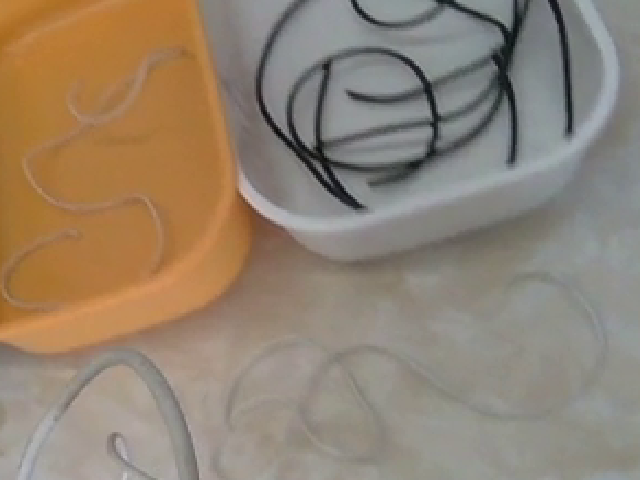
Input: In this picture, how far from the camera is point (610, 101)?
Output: 13.8 in
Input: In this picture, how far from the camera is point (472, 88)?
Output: 17.2 in
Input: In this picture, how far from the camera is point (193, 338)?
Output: 16.3 in
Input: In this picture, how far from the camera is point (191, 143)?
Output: 17.8 in
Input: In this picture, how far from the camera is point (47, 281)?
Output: 17.2 in
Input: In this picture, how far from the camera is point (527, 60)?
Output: 16.9 in
